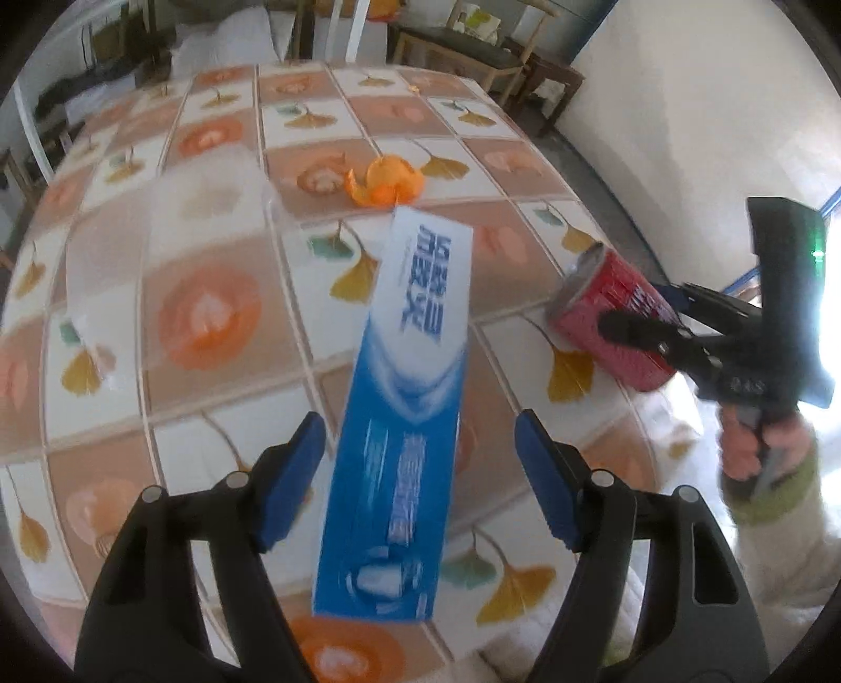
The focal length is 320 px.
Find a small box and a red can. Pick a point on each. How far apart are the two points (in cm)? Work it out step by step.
Small box: pixel (392, 480), depth ~ 10.9 cm
Red can: pixel (603, 283), depth ~ 16.0 cm
Difference in the image plane ~ 13.9 cm
Depth difference = 16.0 - 10.9 = 5.1 cm
Total distance = sqrt(difference in the image plane**2 + depth difference**2) = sqrt(13.9**2 + 5.1**2) = 14.8 cm
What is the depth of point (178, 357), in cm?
14.0
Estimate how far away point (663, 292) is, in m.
0.19
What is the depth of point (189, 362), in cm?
14.1
